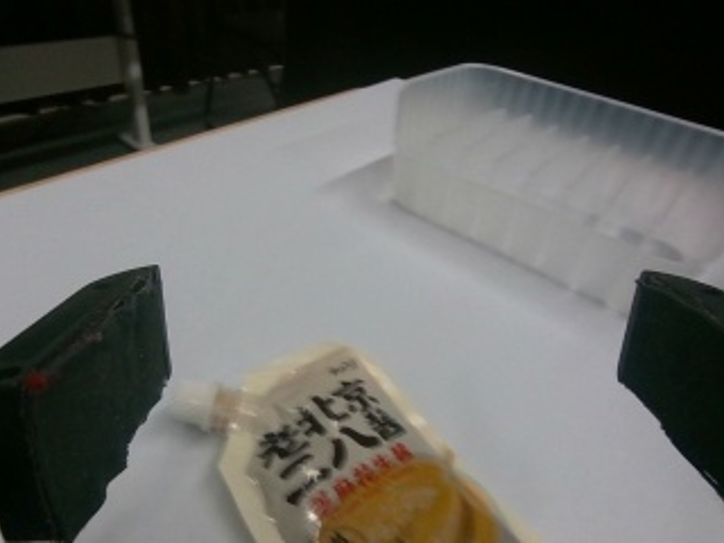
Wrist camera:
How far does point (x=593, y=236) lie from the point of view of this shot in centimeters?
About 30.3 centimetres.
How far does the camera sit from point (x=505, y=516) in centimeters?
About 20.0 centimetres.
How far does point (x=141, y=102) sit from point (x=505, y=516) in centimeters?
About 182.3 centimetres.
